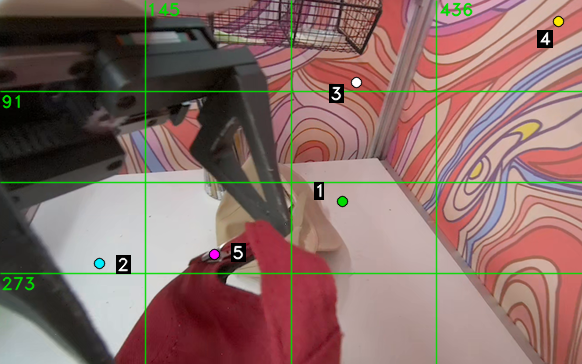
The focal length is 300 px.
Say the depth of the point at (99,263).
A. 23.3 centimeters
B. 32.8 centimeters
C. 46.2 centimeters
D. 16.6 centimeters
C. 46.2 centimeters
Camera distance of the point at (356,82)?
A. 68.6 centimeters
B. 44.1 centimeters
A. 68.6 centimeters
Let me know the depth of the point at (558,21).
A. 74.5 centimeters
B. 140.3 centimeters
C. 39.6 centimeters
C. 39.6 centimeters
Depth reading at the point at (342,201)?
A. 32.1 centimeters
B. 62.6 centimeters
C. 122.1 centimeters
B. 62.6 centimeters
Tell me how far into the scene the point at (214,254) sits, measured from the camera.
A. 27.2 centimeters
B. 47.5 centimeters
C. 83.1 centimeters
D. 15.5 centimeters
D. 15.5 centimeters
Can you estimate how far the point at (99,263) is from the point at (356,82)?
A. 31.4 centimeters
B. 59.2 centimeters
B. 59.2 centimeters
